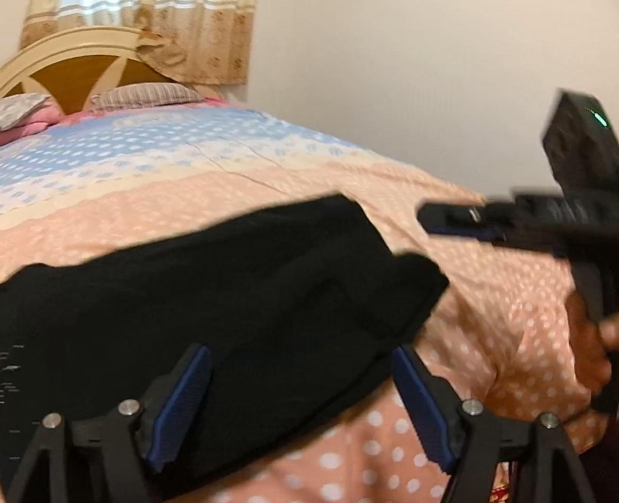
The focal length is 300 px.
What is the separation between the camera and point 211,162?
0.495 meters

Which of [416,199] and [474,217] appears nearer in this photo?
[474,217]

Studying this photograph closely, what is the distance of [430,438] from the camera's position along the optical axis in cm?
6.2

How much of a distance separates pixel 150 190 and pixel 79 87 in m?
1.496

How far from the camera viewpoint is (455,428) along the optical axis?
0.059 m

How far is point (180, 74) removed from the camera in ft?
4.588

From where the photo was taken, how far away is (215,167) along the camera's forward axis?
1.556ft

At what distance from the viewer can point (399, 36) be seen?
118.2 centimetres

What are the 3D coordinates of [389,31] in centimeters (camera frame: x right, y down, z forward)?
(43.8, -118.3, 120.4)

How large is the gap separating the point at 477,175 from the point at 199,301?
137.9 cm

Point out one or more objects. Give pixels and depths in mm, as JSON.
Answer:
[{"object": "black pants", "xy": [193, 317], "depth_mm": 137}, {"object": "polka-dot bedspread", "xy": [476, 326], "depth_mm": 237}]

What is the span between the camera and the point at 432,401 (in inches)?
2.70

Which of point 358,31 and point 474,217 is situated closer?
point 474,217

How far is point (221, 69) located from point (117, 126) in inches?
43.51

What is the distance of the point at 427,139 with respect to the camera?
1288 mm

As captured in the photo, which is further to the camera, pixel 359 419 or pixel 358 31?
pixel 358 31

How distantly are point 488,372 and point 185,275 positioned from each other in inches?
9.89

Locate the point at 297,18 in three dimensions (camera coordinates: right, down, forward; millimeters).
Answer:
(-65, -1603, 1545)
